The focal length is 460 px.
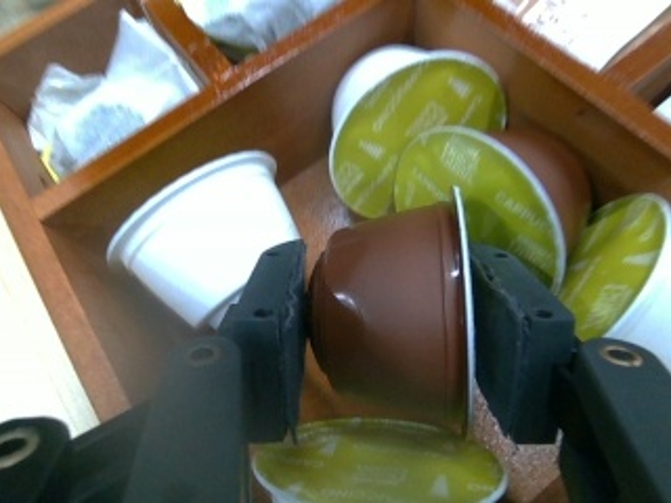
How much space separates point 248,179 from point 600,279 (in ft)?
0.27

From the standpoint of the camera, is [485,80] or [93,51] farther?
[93,51]

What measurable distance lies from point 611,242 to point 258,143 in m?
0.10

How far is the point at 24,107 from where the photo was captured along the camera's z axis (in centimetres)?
14.9

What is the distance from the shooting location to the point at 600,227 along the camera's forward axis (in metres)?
0.11

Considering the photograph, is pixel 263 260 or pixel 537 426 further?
pixel 263 260

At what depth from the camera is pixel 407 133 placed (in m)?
0.12

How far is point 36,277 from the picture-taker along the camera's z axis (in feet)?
0.34

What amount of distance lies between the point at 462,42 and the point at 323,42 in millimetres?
39

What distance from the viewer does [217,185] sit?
0.11m

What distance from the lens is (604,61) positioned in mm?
121

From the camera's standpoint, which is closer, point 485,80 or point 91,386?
point 91,386

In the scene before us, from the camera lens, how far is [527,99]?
119 millimetres

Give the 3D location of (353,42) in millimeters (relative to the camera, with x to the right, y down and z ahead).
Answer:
(5, -60, 131)

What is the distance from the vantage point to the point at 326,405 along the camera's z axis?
126 millimetres

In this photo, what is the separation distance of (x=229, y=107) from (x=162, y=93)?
0.03 metres

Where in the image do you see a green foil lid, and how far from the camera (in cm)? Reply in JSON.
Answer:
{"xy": [481, 195], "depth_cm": 9.2}

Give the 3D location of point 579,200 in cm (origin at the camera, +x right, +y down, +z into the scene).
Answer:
(5.9, -1.2, 10.8)
